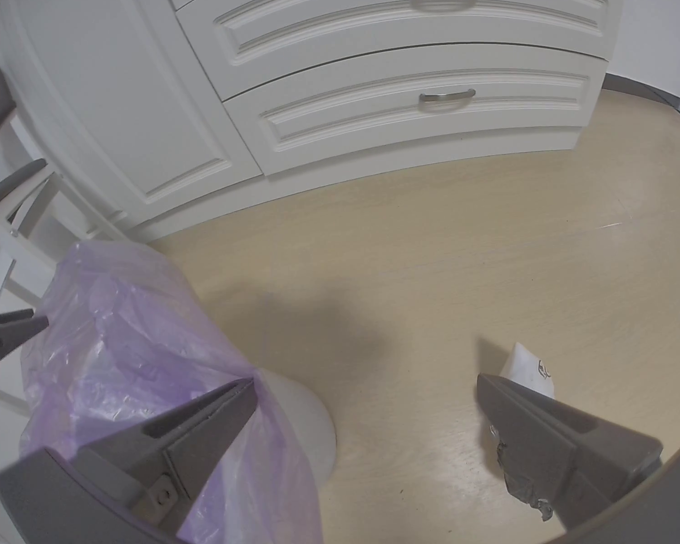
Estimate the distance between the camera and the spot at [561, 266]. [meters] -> 0.295 metres
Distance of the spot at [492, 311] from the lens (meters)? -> 0.305 metres
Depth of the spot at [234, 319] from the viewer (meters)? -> 0.428 metres
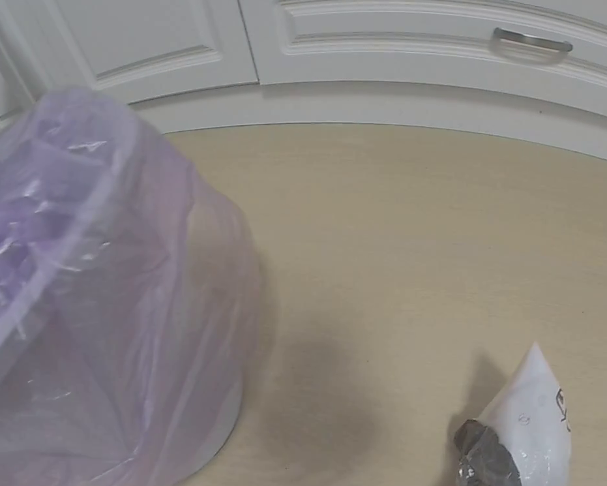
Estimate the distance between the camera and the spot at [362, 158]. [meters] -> 0.519 metres
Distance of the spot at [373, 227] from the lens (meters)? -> 0.415 metres
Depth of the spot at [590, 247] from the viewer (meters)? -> 0.352 metres
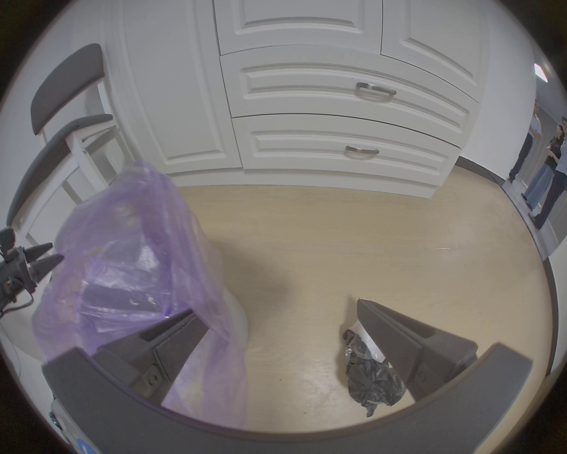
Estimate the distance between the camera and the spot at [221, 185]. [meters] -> 0.611 metres
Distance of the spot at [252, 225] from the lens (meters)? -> 0.470 metres
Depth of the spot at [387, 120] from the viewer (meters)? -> 0.325 metres
